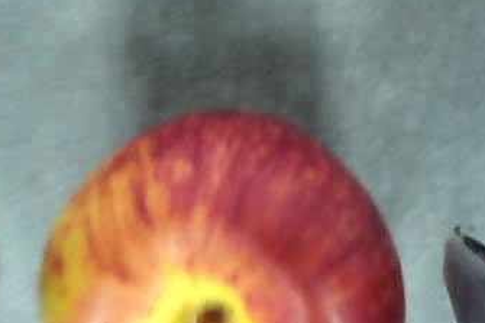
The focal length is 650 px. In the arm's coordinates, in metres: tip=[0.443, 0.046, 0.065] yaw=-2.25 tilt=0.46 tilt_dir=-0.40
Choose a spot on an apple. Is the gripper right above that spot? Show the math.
Apple: at (225, 284)
Spot straight below the gripper: (228, 248)
Gap right in the picture ≈ 0.003 m
Gap up in the picture ≈ -0.004 m
Picture right, in the arm's axes = (cos(yaw), sin(yaw)) = (cos(-2.25), sin(-2.25)) = (-0.628, -0.778)
Picture up, in the arm's axes = (-sin(yaw), cos(yaw)) = (0.778, -0.628)
Move = gap right × picture right + gap up × picture up = 0.003 × (-0.628, -0.778) + (-0.004) × (0.778, -0.628) = (-0.005, 0.000) m
Goal = tip + move = (0.443, 0.046) + (-0.005, 0.000) = (0.438, 0.046) m
Distance to move = √((-0.005)² + 0.000²) = 0.005 m
Lined up (within 0.02 m)? 0.005 < 0.02, so yes
